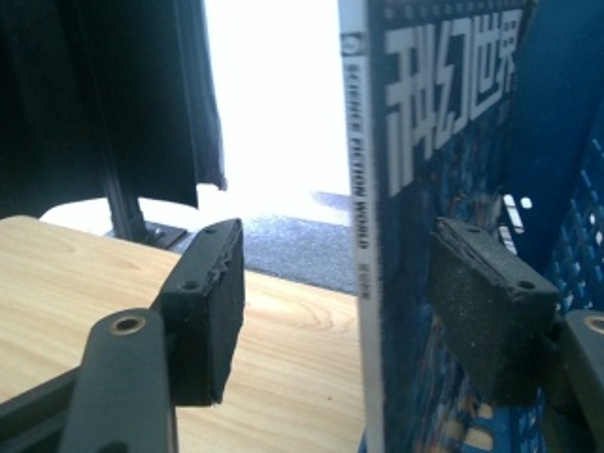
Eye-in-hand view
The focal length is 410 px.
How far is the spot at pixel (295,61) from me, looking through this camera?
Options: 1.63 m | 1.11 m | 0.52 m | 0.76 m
1.63 m
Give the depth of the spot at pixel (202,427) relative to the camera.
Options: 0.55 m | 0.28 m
0.28 m
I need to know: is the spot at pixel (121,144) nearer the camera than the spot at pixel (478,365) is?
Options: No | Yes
No
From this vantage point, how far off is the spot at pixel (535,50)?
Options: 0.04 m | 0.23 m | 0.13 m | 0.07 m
0.23 m
